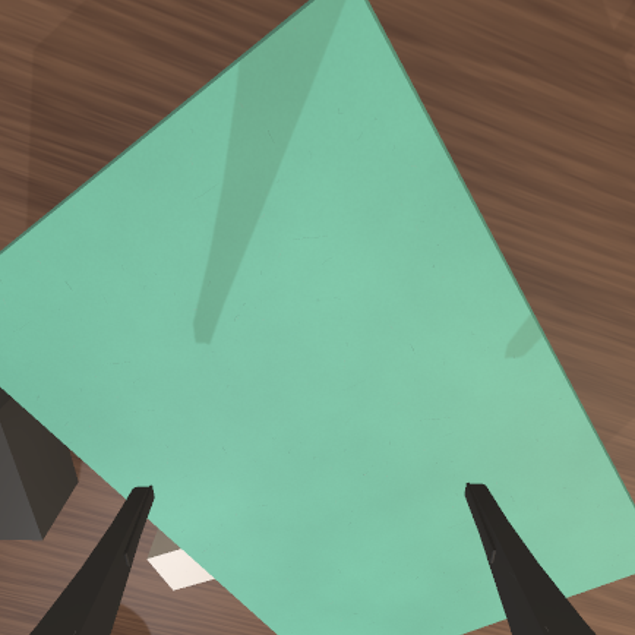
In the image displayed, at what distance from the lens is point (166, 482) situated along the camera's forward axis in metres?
0.166

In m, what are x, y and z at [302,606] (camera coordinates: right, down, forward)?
(-0.006, 0.115, 0.194)

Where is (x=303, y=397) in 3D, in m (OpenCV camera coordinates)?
(-0.004, 0.024, 0.150)

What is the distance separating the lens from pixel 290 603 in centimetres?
19.4

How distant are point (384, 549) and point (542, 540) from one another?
2.21 inches

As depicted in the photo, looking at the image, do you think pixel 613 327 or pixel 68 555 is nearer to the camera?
pixel 613 327

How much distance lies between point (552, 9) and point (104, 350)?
0.172 meters

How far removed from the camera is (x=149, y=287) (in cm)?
13.5

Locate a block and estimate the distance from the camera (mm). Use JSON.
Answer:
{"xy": [0, 460], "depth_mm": 191}

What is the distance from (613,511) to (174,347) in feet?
0.513

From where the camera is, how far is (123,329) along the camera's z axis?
0.462 ft

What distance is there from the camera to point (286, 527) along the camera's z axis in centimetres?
17.5

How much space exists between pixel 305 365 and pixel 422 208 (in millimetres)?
55

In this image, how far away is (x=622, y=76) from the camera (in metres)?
0.162

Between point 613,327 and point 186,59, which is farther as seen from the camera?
point 613,327

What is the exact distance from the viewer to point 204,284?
13.4 cm

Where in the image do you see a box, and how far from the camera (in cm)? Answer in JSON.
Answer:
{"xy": [306, 353], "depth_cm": 14.3}

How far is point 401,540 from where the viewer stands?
6.97 inches

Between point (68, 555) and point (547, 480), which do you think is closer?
point (547, 480)
